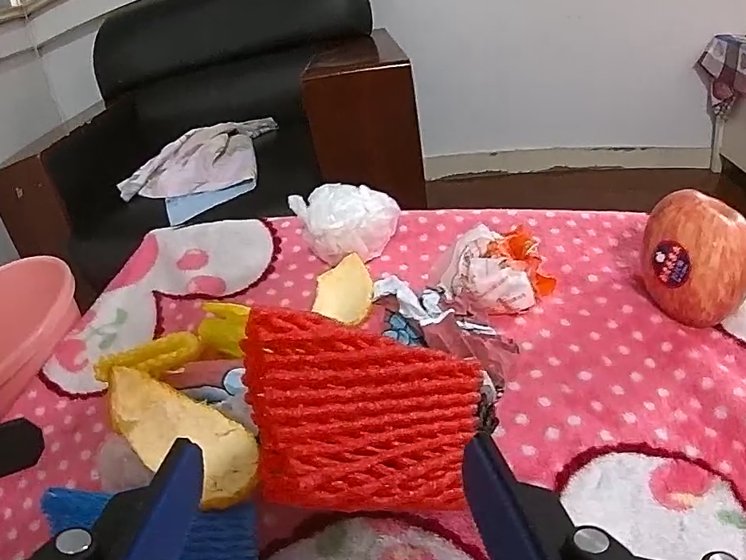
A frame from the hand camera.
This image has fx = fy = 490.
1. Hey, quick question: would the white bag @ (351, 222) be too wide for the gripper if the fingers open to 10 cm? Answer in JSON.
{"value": false}
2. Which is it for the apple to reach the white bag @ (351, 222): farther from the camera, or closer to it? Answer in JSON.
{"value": "farther"}
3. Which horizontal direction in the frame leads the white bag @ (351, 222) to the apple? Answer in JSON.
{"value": "right"}
